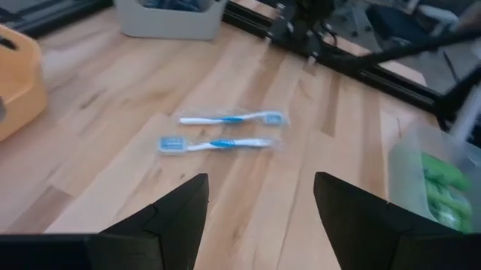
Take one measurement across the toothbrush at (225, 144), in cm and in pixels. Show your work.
Actual size ~ 15.9 cm
Opposite edges: (158, 144), (273, 144)
Size in pixels = 273 - 158 = 115 px
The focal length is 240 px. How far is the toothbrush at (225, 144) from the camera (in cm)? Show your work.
Distance = focal length * actual size / size in pixels = 240 * 15.9 / 115 = 33.2 cm
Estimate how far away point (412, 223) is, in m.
0.062
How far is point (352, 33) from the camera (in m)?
2.797
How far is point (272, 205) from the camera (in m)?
0.299
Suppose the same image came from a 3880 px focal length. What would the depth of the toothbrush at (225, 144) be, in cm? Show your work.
Distance = focal length * actual size / size in pixels = 3880 * 15.9 / 115 = 536.5 cm
